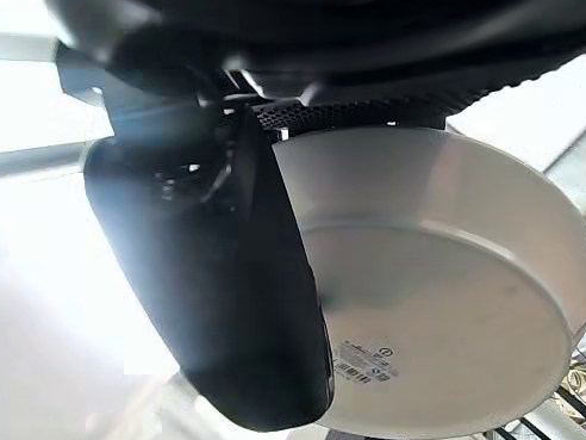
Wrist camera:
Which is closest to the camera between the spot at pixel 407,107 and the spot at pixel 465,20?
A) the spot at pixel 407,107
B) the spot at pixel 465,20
B) the spot at pixel 465,20
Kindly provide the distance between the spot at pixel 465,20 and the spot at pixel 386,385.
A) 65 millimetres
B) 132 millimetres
B) 132 millimetres
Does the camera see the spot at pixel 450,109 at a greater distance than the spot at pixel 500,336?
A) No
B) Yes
A) No
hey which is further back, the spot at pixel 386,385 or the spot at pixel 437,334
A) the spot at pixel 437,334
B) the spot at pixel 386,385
B) the spot at pixel 386,385
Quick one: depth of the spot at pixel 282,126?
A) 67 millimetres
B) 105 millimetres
B) 105 millimetres
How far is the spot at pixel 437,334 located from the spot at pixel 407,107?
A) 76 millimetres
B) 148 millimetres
A) 76 millimetres
